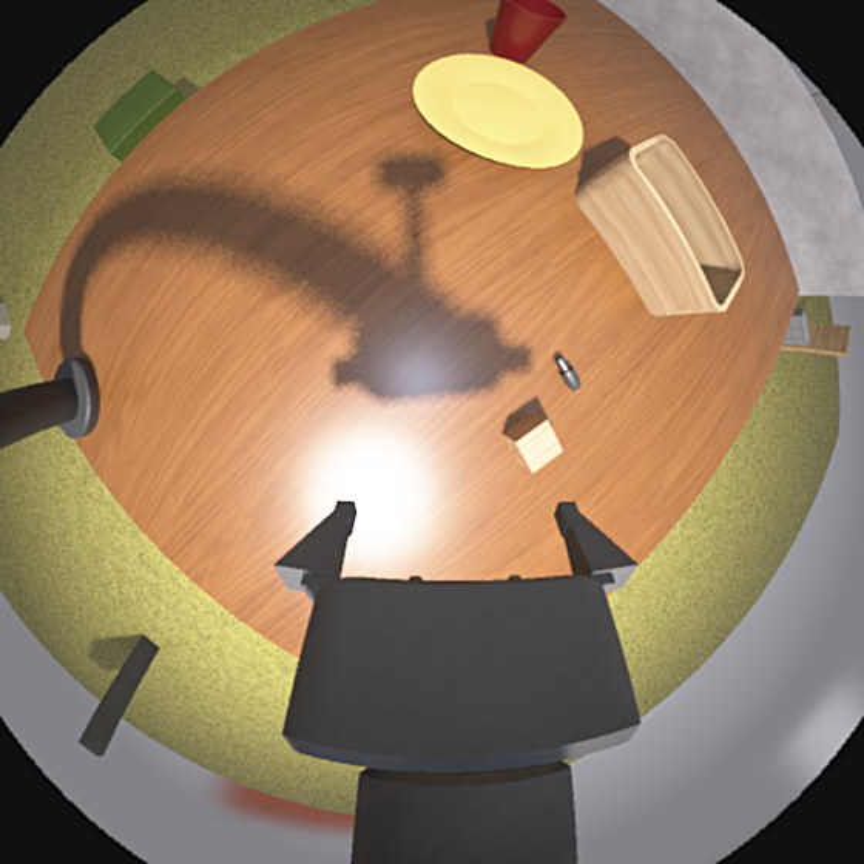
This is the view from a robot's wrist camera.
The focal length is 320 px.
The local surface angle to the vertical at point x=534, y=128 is 89°.
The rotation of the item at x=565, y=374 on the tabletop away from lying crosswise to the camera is 51°.
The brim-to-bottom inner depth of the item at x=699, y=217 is 8 centimetres.
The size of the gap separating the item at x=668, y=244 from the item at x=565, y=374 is 13 centimetres.
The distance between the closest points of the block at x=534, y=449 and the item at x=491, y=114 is 23 centimetres.
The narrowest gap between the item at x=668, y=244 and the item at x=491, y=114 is 3 centimetres.
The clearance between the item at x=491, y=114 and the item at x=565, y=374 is 18 centimetres.
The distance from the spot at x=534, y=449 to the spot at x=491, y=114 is 34 centimetres.
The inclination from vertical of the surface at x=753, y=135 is 0°.
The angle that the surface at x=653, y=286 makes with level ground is 90°.
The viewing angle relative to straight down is 15°.
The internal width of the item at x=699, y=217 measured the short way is 9 centimetres.
